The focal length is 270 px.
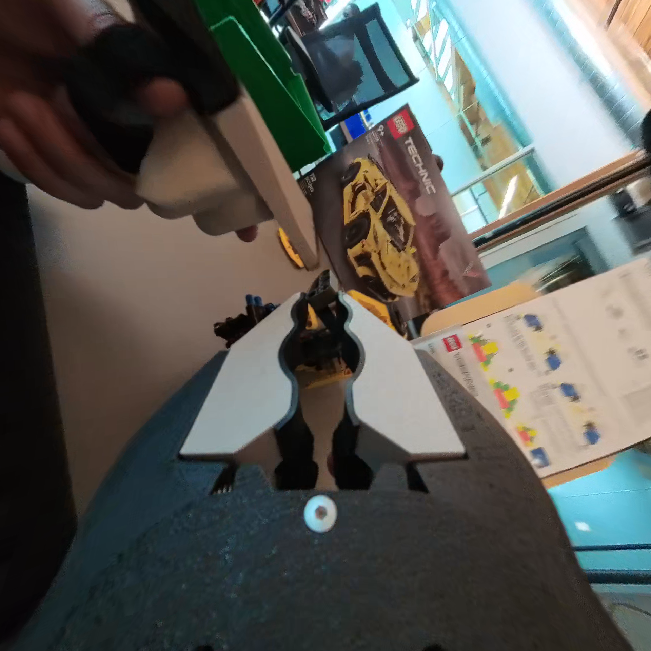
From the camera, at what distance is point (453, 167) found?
4.045 metres

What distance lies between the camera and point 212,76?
9.5 cm

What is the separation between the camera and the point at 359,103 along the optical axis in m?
1.043

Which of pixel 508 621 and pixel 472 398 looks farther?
pixel 472 398

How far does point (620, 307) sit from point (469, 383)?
33.3 cm

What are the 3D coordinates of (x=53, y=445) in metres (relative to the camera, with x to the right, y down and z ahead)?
(-0.122, 0.054, 0.123)

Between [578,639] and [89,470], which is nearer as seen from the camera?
[578,639]

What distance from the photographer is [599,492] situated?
322.1 cm

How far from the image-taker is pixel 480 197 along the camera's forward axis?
403.4 cm

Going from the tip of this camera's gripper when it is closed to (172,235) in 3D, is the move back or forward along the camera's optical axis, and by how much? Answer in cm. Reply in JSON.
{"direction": "forward", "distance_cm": 9.6}

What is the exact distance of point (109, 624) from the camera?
38 millimetres

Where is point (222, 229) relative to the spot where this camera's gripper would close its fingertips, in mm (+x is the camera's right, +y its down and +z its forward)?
(-62, -44, 15)

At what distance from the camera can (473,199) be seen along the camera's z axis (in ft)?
13.363

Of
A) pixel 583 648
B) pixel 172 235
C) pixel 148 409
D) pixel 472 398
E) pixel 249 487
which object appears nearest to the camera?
pixel 583 648

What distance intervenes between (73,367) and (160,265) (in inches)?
4.09

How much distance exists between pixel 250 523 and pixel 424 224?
22.63 inches

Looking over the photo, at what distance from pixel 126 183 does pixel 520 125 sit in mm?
4690

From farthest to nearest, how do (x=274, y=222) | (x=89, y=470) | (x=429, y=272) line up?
1. (x=429, y=272)
2. (x=274, y=222)
3. (x=89, y=470)

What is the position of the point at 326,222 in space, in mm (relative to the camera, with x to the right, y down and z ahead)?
(3, -225, 594)

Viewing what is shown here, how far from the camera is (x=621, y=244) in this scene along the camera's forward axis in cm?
291.0

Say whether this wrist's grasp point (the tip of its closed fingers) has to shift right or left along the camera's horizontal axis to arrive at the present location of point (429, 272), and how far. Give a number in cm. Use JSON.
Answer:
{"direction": "right", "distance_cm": 20.7}

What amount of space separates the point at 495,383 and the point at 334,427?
32.5 centimetres

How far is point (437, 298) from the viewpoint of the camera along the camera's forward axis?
54.3cm

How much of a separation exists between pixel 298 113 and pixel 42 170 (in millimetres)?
438

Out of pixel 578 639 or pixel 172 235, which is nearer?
pixel 578 639

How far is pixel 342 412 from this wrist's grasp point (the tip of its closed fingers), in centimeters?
27.4

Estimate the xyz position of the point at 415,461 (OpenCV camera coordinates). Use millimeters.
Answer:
(20, 31, 62)
